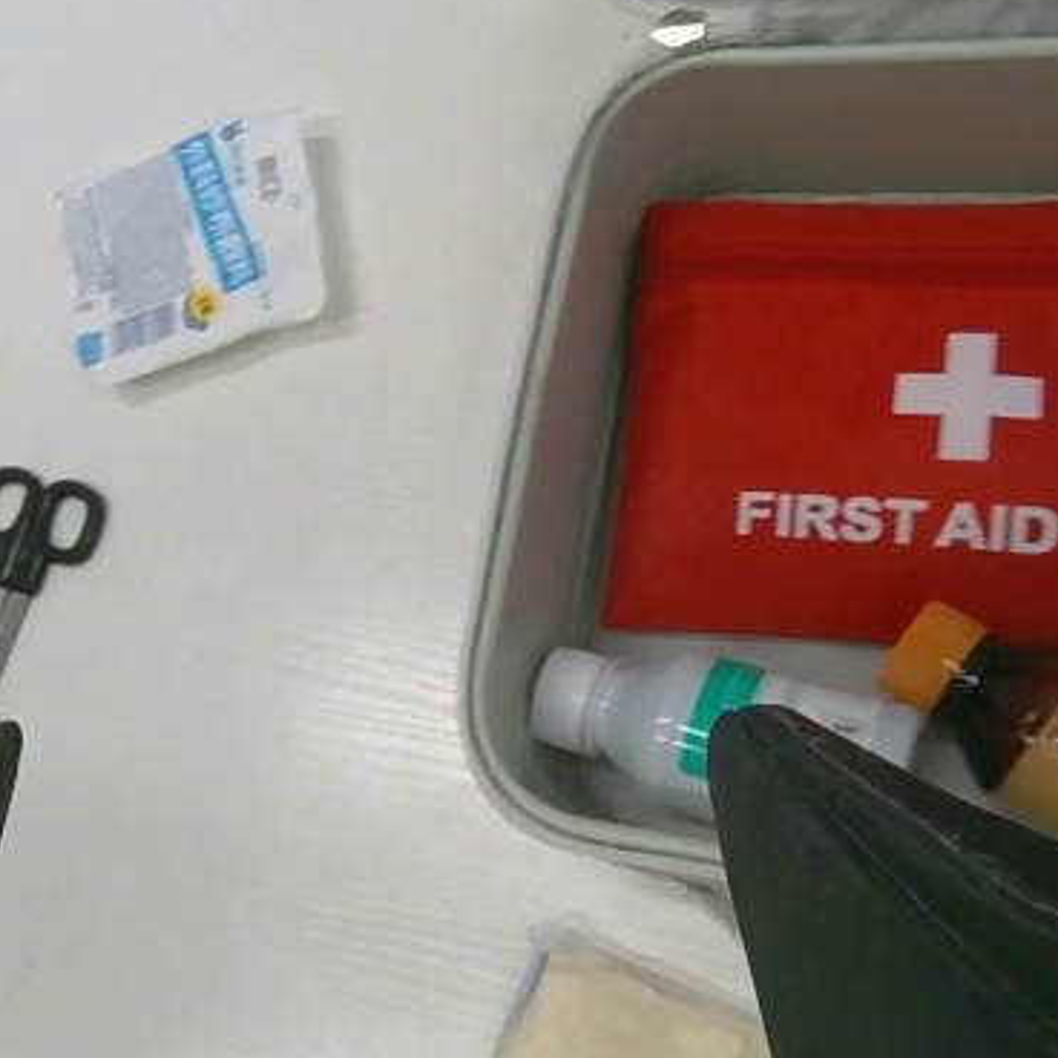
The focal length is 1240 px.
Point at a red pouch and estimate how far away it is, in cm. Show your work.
Pixel: (993, 406)
Edge pixels: (984, 205), (984, 619)
Apparent span = 619 − 205 = 414 px
Actual span ≈ 11.9 cm
Depth = focal length × actual span ÷ apparent span = 1240 × 11.9 ÷ 414 = 35.6 cm
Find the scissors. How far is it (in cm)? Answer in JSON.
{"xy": [18, 541], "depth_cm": 48.1}
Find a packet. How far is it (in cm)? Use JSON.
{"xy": [196, 225], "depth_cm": 46.9}
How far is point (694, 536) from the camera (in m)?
0.36
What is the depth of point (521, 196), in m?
0.44
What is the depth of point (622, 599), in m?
0.37
